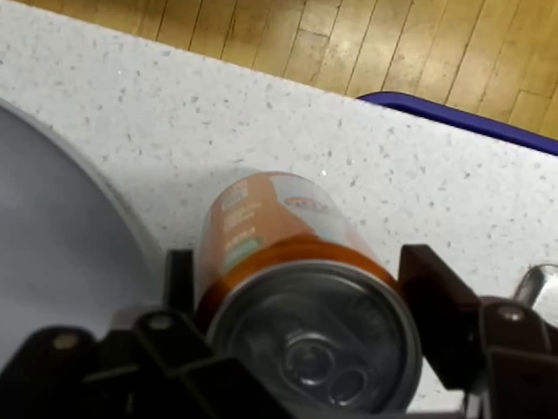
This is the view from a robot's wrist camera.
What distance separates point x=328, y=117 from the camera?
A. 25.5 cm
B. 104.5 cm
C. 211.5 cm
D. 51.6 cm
A.
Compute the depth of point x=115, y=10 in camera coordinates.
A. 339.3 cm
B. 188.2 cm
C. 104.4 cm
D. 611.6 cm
C.
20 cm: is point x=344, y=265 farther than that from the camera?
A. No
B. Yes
A.
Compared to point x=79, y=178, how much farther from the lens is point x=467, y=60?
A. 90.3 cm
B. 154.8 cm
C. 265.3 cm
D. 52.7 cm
A.
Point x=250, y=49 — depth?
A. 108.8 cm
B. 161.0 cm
A.
